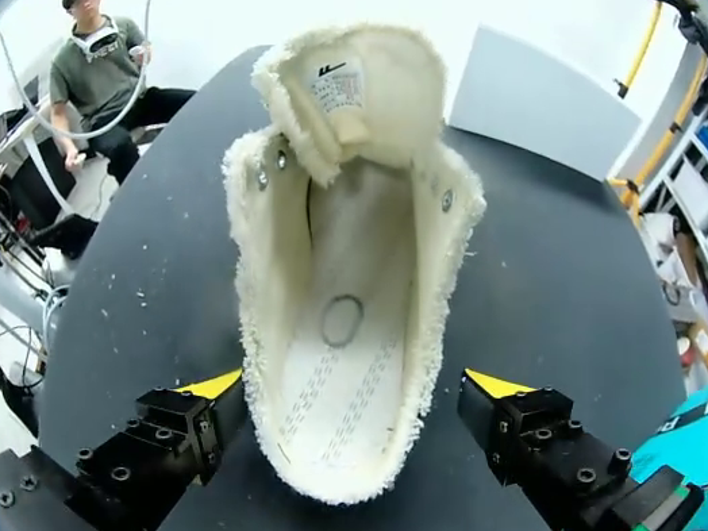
> The spot at pixel (397, 42) and the spot at pixel (147, 153): which is further from the camera?
a: the spot at pixel (147, 153)
b: the spot at pixel (397, 42)
a
> Which is more close to camera, the spot at pixel (230, 146) or the spot at pixel (428, 169)?
a: the spot at pixel (428, 169)
b: the spot at pixel (230, 146)
a
> How far away does the spot at pixel (207, 188) sit from the point where this was shot?
a: 123 millimetres
b: 219 millimetres
b
> Quick one: depth of the spot at pixel (378, 304)?
a: 283 millimetres
b: 491 millimetres
c: 164 millimetres
c
> I'd like the distance from the camera to the spot at pixel (356, 257).
a: 391 millimetres
b: 182 millimetres
b
> Distance, the spot at pixel (230, 146) to the spot at pixel (356, 257)?
a: 410 millimetres
b: 187 millimetres
b
